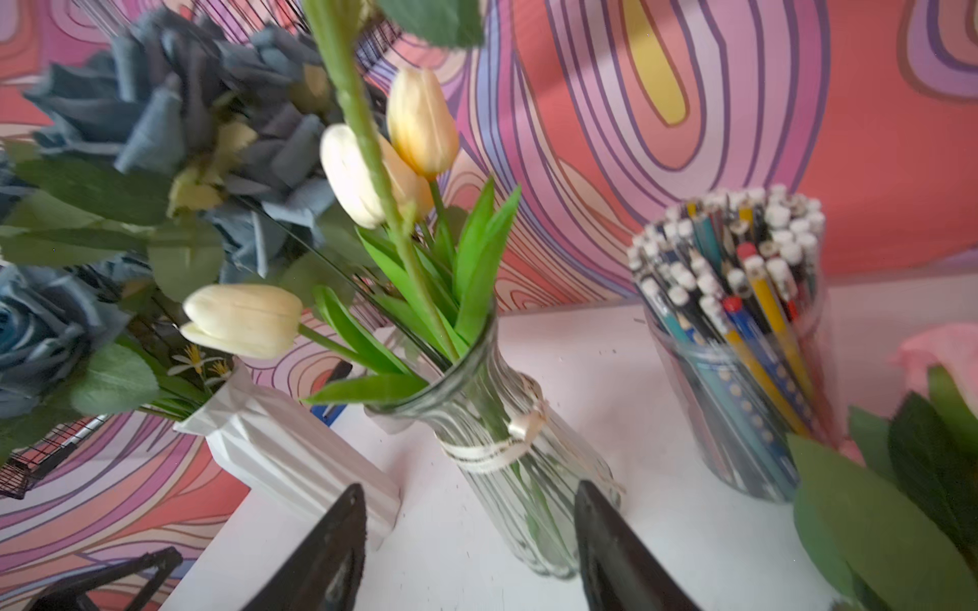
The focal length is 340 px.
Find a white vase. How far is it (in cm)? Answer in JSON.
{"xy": [270, 442], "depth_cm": 33.1}
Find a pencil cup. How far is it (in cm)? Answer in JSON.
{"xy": [738, 387], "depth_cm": 19.0}
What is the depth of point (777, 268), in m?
0.149
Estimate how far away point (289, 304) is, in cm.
16.5
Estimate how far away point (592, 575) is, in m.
0.080
